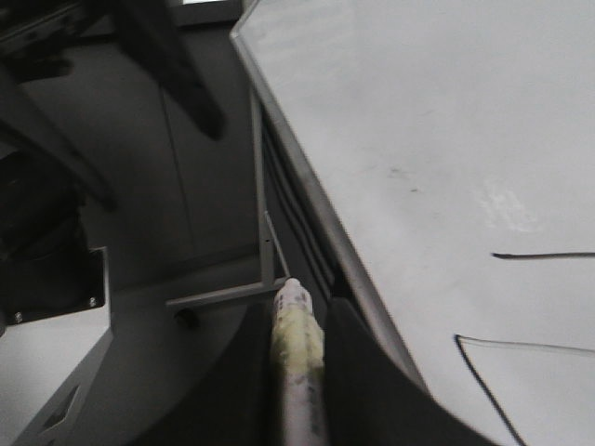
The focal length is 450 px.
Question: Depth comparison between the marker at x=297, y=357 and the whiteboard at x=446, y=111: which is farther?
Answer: whiteboard

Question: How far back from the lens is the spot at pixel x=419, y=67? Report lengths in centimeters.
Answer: 42.8

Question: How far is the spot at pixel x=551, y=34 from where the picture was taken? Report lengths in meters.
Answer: 0.333

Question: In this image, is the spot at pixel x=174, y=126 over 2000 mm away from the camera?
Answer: no

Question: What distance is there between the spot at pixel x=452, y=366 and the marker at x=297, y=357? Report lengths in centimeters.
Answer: 24.1

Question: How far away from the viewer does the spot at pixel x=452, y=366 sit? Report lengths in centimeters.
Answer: 30.5

